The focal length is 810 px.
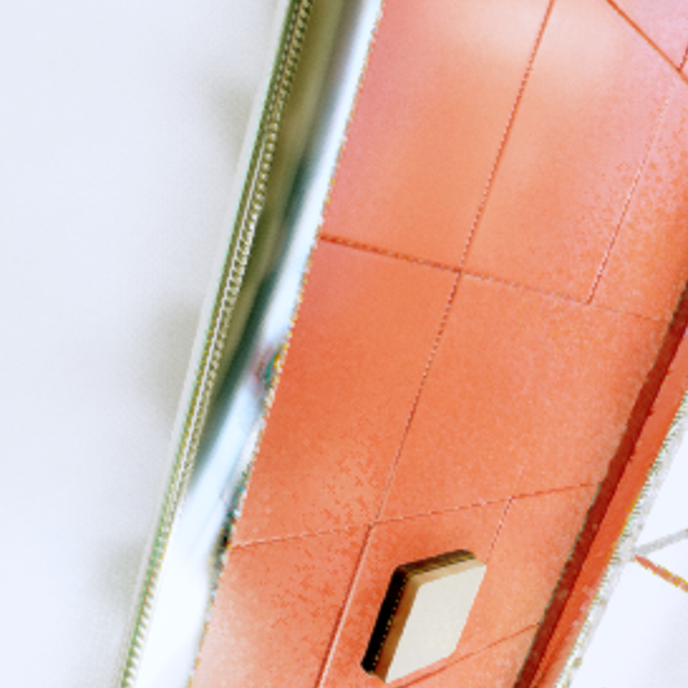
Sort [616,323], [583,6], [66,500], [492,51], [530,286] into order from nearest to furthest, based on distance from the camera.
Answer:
[66,500], [492,51], [583,6], [530,286], [616,323]

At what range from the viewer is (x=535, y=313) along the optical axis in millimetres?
2197

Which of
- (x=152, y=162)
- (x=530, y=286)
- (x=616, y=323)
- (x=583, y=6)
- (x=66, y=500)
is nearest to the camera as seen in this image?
(x=152, y=162)

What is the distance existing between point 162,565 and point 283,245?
0.53 metres

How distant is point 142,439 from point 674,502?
9.30 ft

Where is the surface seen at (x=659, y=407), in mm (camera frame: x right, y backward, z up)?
(1163, -2828, -225)

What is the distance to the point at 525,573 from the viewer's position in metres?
2.84

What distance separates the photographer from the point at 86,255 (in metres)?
1.18

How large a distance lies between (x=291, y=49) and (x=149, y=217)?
0.29 m

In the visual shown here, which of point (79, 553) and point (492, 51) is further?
point (492, 51)

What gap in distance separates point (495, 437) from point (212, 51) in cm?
140

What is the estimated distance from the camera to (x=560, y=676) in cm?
303

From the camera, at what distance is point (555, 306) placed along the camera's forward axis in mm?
2256

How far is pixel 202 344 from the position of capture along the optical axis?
1250 millimetres

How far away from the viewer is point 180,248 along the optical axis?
4.16ft

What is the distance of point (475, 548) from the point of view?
2.49m

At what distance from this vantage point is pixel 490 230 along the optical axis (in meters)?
1.93

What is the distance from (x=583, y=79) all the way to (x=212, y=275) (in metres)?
1.17

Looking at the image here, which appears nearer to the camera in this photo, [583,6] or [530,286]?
[583,6]

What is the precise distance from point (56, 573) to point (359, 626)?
1068mm

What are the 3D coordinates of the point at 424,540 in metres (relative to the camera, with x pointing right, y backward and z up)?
(0.23, -2.26, -0.56)

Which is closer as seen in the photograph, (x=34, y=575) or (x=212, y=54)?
(x=212, y=54)

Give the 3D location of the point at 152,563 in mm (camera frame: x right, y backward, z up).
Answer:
(-291, -1324, -352)
